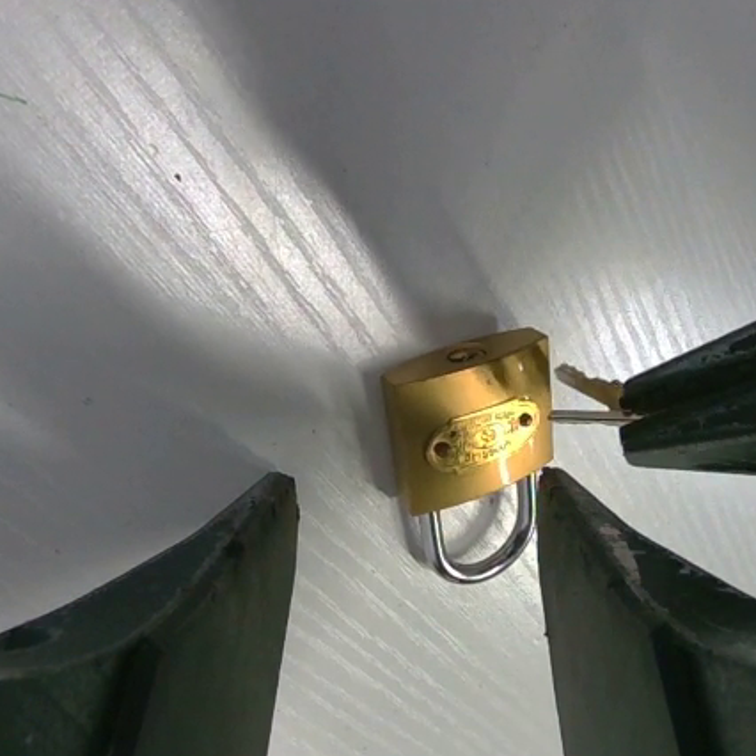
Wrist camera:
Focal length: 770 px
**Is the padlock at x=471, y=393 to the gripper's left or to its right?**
Right.

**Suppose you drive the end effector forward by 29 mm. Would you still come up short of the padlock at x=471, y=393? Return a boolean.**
False

